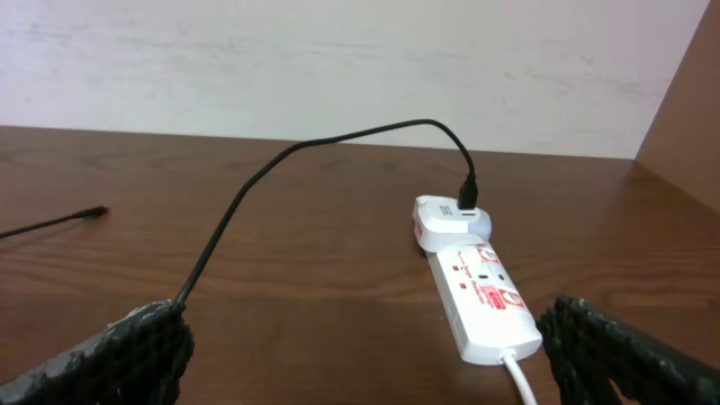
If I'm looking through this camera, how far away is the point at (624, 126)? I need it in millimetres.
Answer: 616mm.
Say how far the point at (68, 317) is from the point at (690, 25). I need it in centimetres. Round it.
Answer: 84cm.
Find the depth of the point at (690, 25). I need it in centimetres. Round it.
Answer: 53cm.
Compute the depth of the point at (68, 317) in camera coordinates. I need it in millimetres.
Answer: 287mm.
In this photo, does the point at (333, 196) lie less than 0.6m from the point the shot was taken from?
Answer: Yep.
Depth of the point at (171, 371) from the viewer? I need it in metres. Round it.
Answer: 0.08m.
